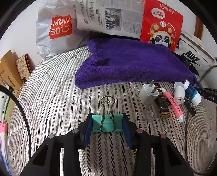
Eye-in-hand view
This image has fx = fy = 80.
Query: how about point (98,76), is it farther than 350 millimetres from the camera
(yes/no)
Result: No
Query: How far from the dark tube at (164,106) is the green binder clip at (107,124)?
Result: 10.9 centimetres
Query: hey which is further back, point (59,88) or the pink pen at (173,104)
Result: Point (59,88)
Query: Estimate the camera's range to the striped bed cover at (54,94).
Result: 15.0 centimetres
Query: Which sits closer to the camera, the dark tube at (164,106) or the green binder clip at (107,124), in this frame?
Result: The green binder clip
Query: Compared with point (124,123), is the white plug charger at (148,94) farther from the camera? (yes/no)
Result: Yes
